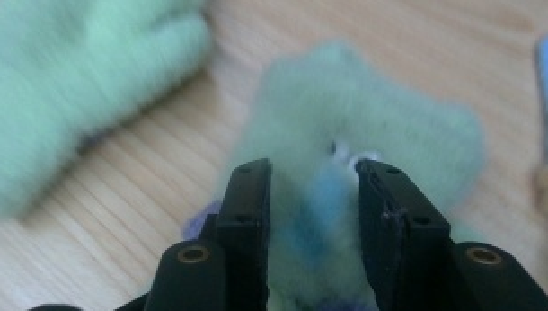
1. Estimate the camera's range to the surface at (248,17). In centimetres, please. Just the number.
15.8
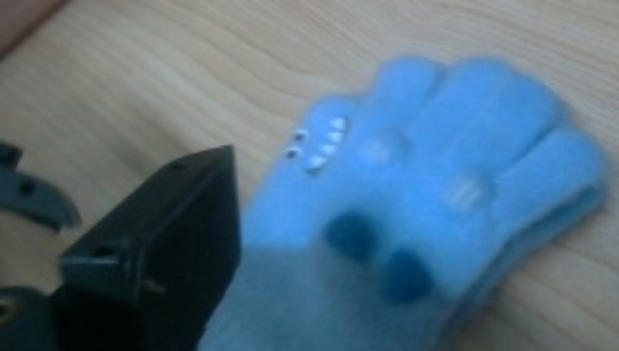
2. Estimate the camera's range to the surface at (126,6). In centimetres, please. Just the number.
25.7
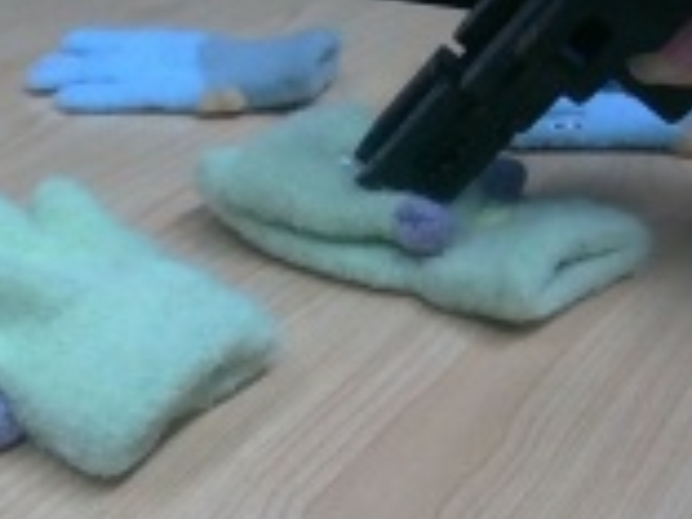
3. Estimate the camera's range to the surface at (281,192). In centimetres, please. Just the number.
27.3
